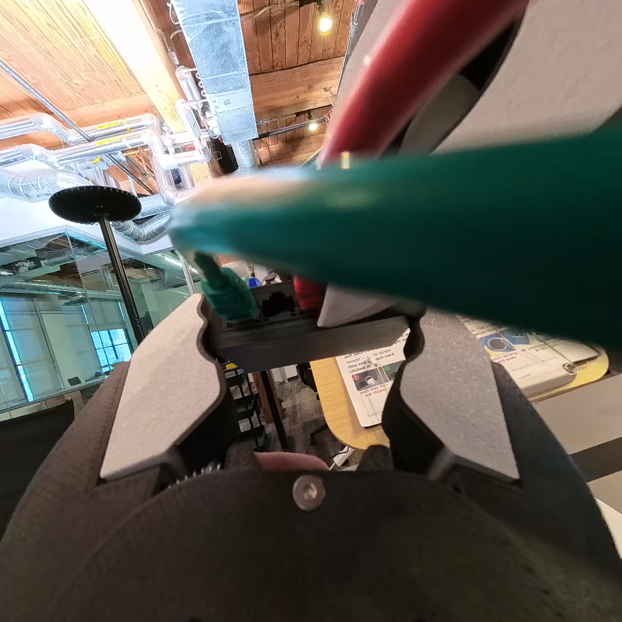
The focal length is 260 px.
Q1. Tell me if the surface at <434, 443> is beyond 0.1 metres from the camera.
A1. No.

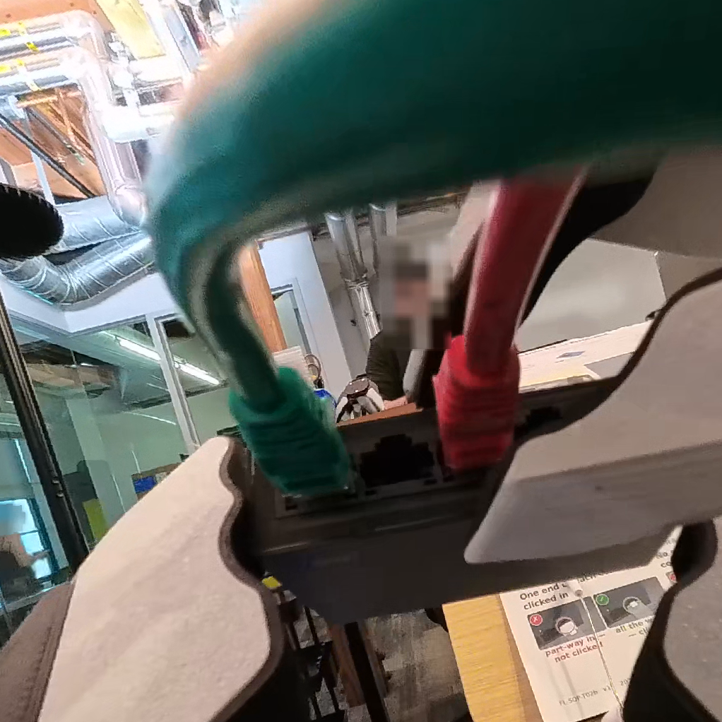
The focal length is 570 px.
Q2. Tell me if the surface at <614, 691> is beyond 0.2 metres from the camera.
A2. Yes.

